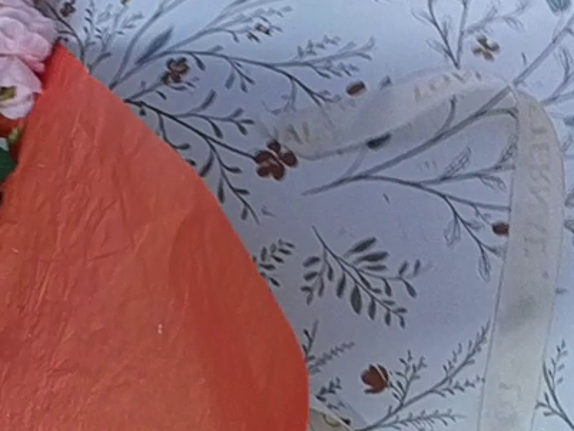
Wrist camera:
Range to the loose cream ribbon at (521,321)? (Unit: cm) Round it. Roughly 18 cm.
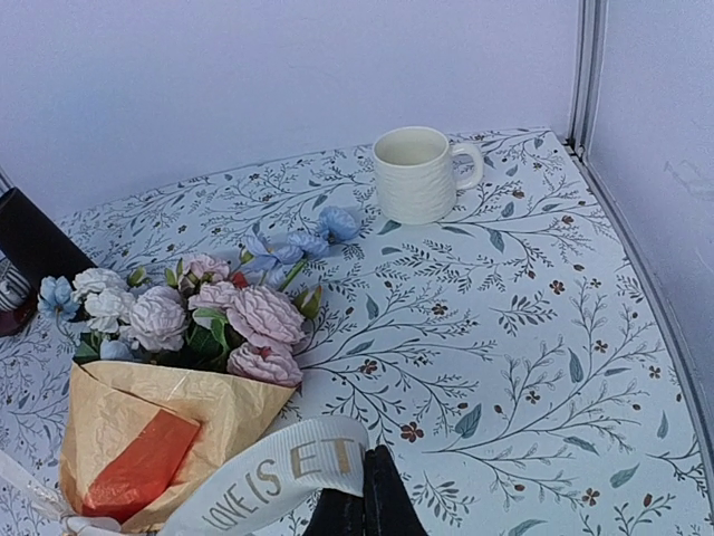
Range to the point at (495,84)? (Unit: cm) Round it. Roughly 50 cm.
